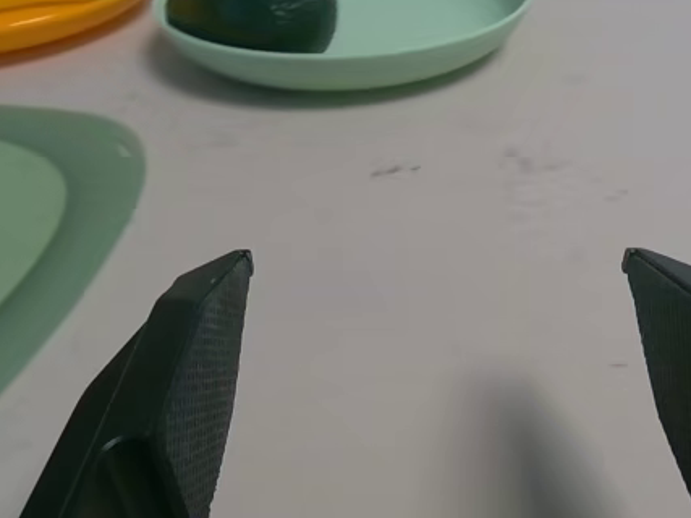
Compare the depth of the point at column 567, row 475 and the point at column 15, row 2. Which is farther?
the point at column 15, row 2

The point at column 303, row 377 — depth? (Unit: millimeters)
168 mm

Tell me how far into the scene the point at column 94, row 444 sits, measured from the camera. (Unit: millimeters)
79 mm

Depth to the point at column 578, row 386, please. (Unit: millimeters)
159 mm

